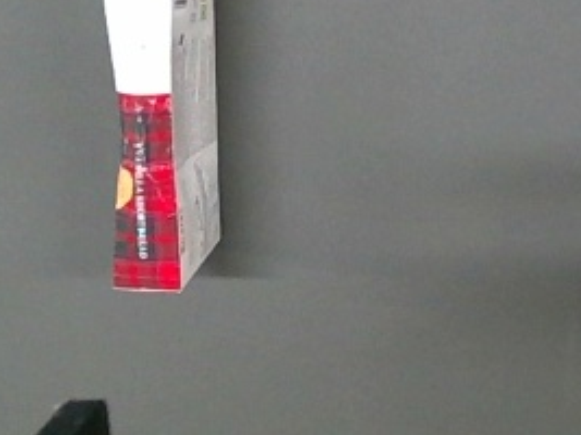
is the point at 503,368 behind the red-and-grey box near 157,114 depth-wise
Yes
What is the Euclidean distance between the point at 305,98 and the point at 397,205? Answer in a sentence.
The point at 397,205 lies at a distance from the point at 305,98 of about 94 mm.
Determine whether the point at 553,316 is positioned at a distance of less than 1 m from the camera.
Yes
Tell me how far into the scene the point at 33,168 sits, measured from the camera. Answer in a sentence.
The camera sees the point at 33,168 at a depth of 590 mm.
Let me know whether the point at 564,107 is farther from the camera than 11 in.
Yes
